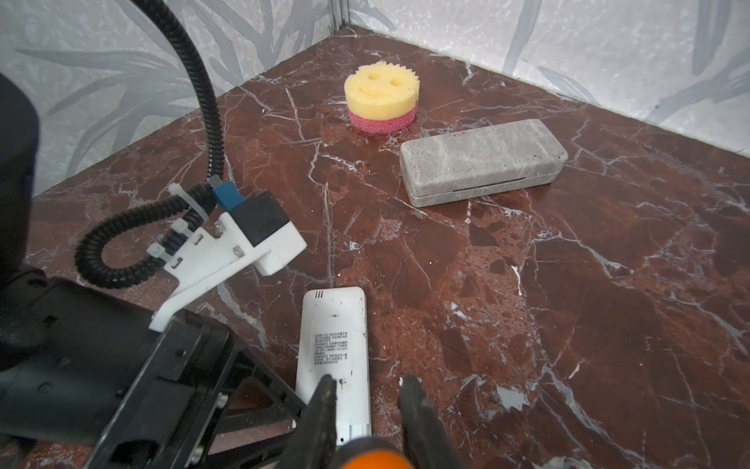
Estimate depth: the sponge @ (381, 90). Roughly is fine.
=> 34 centimetres
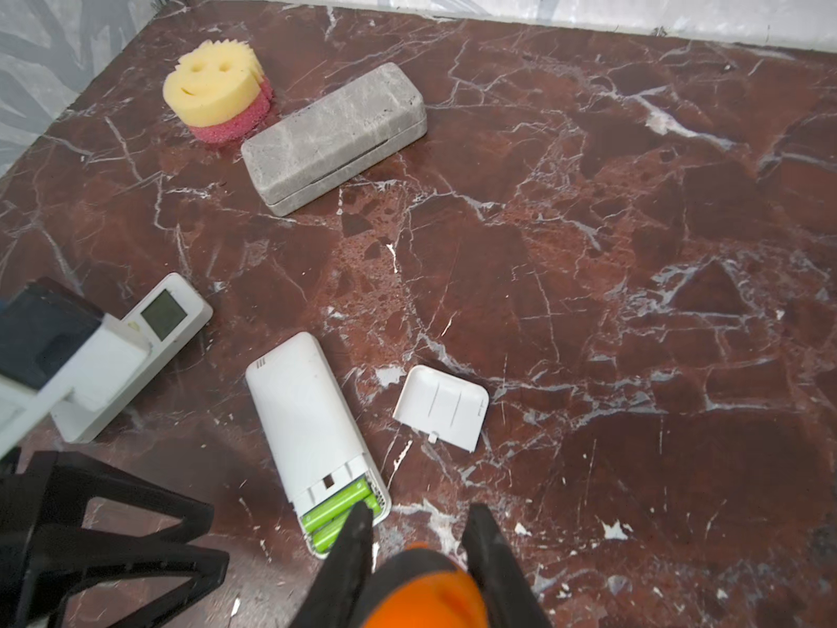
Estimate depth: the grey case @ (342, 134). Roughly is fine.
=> 30 centimetres
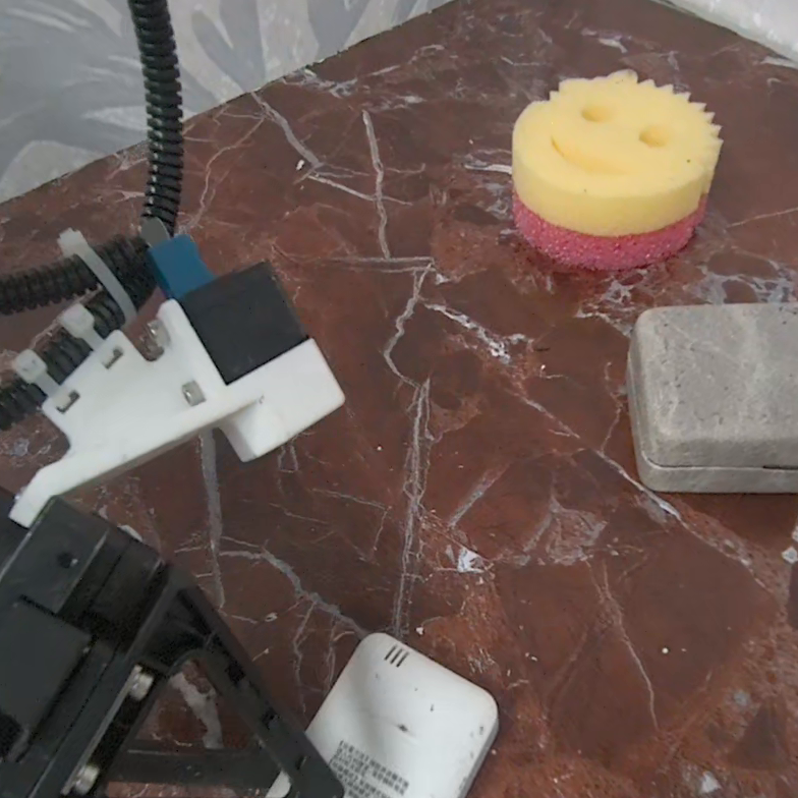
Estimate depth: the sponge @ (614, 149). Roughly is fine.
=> 34 centimetres
